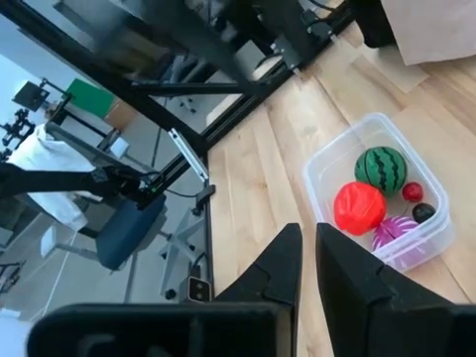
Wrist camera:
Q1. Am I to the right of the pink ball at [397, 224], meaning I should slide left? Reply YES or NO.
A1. NO

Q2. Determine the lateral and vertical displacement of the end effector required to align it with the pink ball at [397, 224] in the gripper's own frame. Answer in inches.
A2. The sideways and vertical offset from the gripper's axis to the pink ball at [397, 224] is 4.3 in to the right and 4.1 in down.

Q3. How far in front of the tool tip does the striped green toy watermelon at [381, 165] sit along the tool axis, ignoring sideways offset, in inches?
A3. Looks like 10.0 in.

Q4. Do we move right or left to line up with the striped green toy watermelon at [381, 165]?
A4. Going by the photo, right.

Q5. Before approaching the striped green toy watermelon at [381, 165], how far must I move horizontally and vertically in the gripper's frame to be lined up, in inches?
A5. You'd move 4.0 in to the right and 2.2 in down.

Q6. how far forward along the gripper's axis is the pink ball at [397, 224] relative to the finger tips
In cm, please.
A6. That'd be 20.3 cm.

